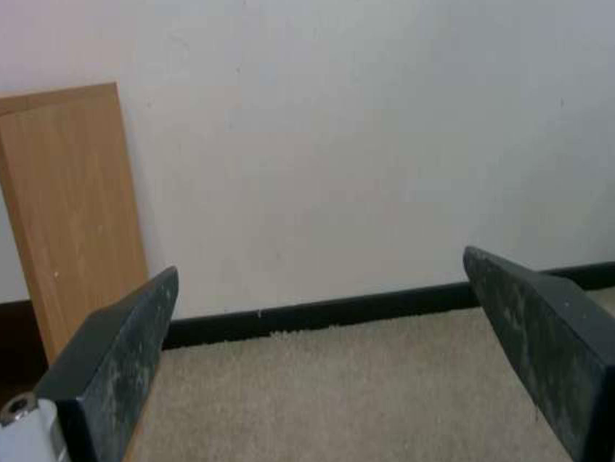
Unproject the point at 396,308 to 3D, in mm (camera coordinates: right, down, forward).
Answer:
(212, 138, 847)

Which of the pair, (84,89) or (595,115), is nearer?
(84,89)

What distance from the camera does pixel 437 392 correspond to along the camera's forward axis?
0.67 meters

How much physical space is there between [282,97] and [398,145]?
25.0 centimetres

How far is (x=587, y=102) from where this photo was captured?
2.522 ft

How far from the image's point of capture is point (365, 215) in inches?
30.44

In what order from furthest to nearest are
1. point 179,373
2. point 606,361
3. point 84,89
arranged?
point 179,373
point 84,89
point 606,361

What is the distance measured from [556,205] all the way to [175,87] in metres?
0.85

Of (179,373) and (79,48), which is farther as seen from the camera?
(179,373)

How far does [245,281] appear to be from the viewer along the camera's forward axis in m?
0.78

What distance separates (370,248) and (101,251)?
1.737ft

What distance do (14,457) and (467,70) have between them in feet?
2.63

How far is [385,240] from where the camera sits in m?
0.80

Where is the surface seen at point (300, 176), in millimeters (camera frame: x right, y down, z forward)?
(-15, -85, 731)

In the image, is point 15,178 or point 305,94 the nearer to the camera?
point 15,178

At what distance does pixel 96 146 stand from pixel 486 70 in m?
0.73

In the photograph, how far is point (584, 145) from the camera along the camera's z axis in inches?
31.31

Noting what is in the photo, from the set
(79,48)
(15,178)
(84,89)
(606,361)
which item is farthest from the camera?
(79,48)

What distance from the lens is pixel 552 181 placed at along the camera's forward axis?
810 millimetres

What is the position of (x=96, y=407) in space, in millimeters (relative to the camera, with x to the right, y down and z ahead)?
(-46, 29, 75)

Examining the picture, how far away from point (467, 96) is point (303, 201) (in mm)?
371

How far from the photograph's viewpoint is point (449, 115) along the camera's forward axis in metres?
0.74

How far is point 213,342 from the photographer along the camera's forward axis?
799mm
